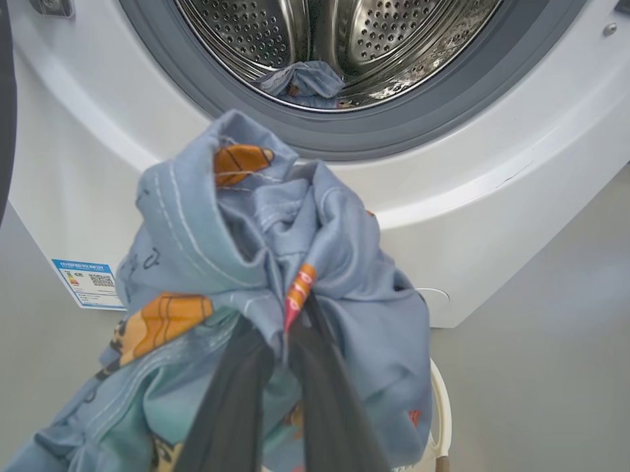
Question: Is the steel drum @ [331, 33] nearer to the point the photo was taken from than the blue label sticker @ [87, 284]?
A) No
B) Yes
Answer: A

Question: Please compute the straight-line distance between the blue label sticker @ [87, 284] and the steel drum @ [331, 33].
A) 45.0in
B) 21.3in
Answer: B

Question: Camera distance of the spot at [93, 328]?
A) 32.1in
B) 17.8in
Answer: B

Question: What's the 3D distance the spot at [509, 320] to the spot at [529, 145]?
A) 16.4in
B) 8.8in
C) 30.4in
Answer: A

Question: Is it the spot at [529, 145] or the spot at [509, 320] that's farther from the camera?
A) the spot at [529, 145]
B) the spot at [509, 320]
Answer: B

Question: Camera distance of the spot at [511, 326]?
A) 23.6in
B) 3.7in
C) 6.9in
D) 12.8in
Answer: A

